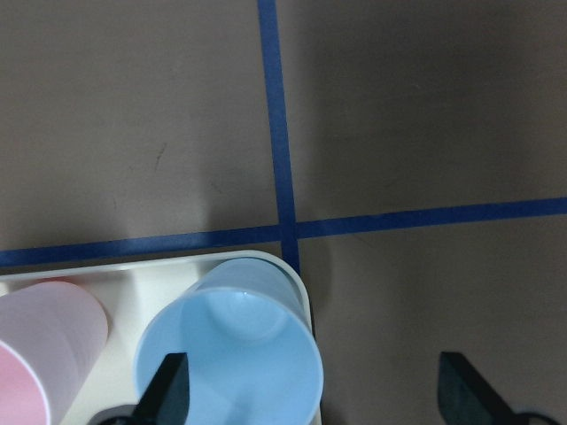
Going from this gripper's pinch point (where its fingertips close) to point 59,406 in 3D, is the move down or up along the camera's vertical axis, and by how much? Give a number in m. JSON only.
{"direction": "down", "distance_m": 0.027}

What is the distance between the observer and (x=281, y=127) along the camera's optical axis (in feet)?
0.760

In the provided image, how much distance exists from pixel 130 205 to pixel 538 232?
0.239 m

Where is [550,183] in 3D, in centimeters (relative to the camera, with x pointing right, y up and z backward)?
(15.3, 1.8, -23.7)

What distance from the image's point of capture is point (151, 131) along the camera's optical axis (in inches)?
9.14

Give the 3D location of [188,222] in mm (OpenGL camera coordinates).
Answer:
(-57, -5, -241)

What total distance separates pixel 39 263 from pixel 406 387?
0.237 meters

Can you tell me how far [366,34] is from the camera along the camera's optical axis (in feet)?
0.734

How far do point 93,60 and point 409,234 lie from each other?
8.02 inches

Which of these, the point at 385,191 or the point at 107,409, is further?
the point at 107,409

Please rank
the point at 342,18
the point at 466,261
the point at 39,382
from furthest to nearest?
the point at 466,261
the point at 342,18
the point at 39,382

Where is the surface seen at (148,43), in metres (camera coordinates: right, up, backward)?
(-0.075, 0.093, -0.224)

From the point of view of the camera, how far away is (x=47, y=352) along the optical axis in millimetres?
177

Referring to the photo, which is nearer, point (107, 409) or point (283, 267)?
point (283, 267)

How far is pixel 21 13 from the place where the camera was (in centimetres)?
22.2

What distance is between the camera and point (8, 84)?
8.97 inches

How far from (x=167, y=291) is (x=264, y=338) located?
0.211 ft

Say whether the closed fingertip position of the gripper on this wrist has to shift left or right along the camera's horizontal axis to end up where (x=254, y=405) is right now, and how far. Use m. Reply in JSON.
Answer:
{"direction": "left", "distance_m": 0.028}

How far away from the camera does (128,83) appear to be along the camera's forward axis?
22.8cm

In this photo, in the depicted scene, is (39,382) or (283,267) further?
(283,267)

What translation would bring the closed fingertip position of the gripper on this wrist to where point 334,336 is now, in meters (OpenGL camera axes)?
(0.018, -0.018, -0.093)

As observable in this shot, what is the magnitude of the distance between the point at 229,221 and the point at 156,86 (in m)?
0.086

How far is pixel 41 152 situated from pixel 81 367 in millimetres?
121

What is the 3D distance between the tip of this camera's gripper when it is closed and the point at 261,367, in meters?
0.075

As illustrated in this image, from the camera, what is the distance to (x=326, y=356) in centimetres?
25.6

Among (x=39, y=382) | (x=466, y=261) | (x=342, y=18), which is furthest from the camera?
(x=466, y=261)

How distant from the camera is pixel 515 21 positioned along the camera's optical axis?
0.730 feet
